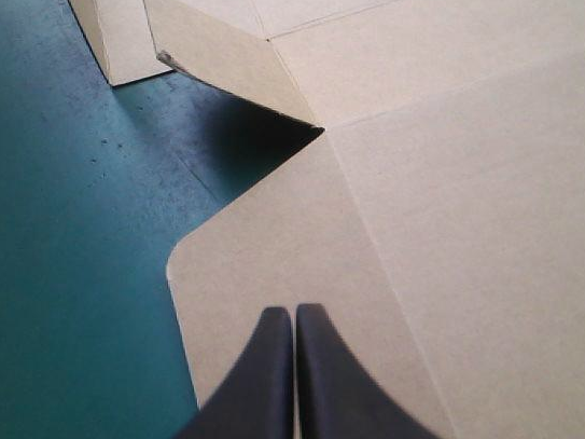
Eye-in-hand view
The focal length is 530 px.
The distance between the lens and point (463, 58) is 31.0 cm.
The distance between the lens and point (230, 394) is 8.2 cm.
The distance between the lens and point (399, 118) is 29.4 cm.
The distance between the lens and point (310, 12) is 33.8 cm.
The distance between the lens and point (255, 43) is 31.5 cm.
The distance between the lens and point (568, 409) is 22.1 cm.
